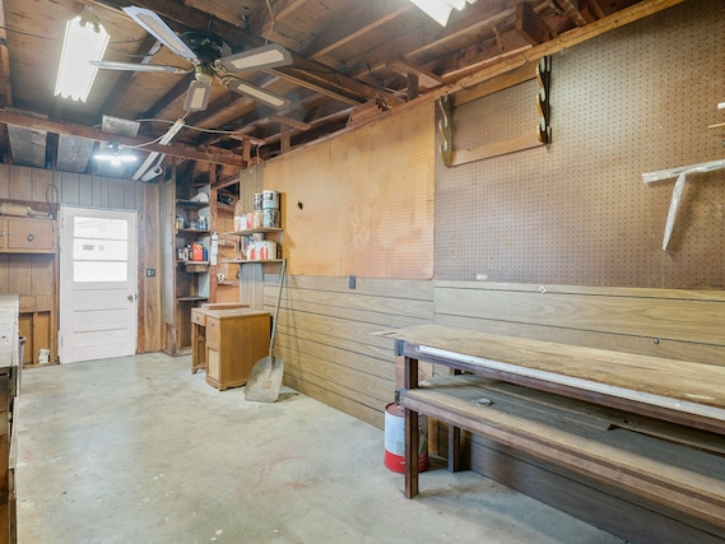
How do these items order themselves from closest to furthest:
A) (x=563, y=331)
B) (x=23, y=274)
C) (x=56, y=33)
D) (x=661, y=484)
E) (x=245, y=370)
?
(x=661, y=484) → (x=563, y=331) → (x=56, y=33) → (x=245, y=370) → (x=23, y=274)

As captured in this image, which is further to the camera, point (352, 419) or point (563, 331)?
point (352, 419)

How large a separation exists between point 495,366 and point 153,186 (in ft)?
19.3

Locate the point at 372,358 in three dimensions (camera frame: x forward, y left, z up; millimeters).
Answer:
(3130, -81, -676)

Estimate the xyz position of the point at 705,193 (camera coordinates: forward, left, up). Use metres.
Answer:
(1.63, -1.40, 0.32)

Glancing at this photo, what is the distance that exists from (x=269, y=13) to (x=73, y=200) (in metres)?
4.43

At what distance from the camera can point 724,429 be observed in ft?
3.83

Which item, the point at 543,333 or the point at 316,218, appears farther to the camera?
the point at 316,218

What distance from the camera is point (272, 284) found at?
4.30 meters

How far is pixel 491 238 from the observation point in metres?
2.36

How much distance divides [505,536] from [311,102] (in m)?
3.77

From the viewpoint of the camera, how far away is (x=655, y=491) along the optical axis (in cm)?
126

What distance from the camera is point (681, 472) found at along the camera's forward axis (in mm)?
1262

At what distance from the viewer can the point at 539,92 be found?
211cm

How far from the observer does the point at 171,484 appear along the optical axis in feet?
7.58

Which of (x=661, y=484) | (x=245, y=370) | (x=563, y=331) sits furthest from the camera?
(x=245, y=370)

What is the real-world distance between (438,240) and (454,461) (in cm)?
138

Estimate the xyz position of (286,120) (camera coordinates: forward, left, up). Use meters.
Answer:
(3.93, 0.74, 1.48)

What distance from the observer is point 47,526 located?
1.95 meters

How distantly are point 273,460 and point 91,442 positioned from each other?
1.37 m

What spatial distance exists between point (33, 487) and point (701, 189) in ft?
12.0

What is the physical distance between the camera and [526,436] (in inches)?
62.8

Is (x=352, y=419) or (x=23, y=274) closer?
(x=352, y=419)
